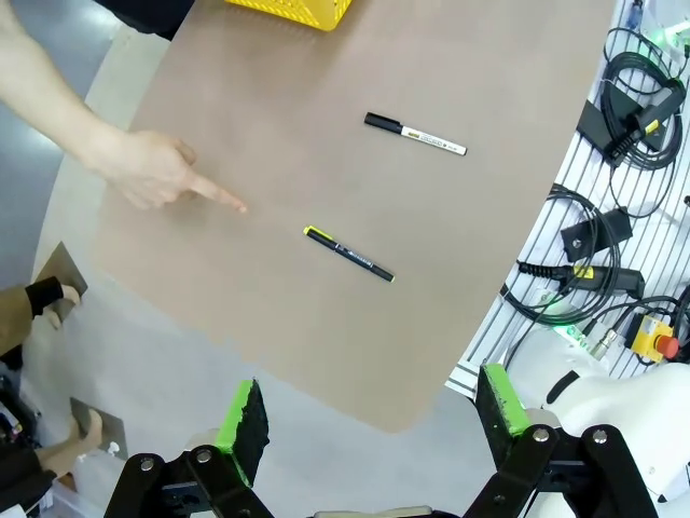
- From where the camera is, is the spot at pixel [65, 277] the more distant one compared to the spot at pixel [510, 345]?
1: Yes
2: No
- 1: Yes
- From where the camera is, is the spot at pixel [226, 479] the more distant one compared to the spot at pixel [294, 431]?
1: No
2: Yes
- 1: No
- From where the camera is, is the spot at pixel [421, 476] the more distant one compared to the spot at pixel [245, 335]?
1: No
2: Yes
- 2: Yes
